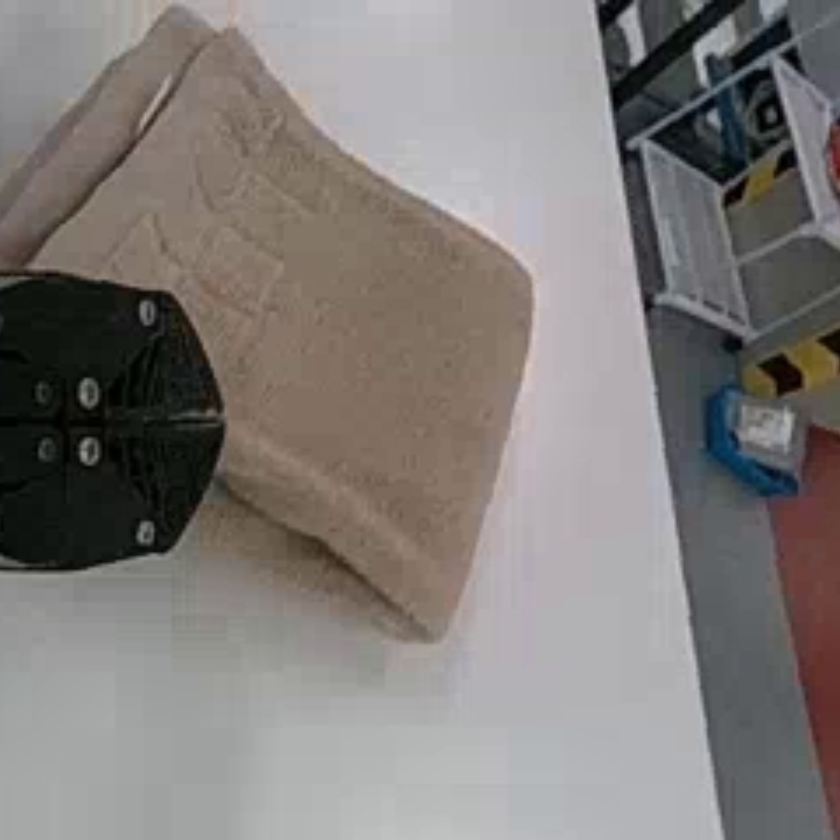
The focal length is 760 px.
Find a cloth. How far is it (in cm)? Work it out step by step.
Pixel: (183, 194)
Opposite edges: (44, 145), (484, 503)
Apparent span = sqrt((484 - 44)**2 + (503 - 145)**2) = 567 px
True span ~ 20.0 cm
Distance = focal length * true span / apparent span = 760 * 20.0 / 567 = 26.8 cm
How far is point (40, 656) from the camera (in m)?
0.223
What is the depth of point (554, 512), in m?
0.382
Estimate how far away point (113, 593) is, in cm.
24.1
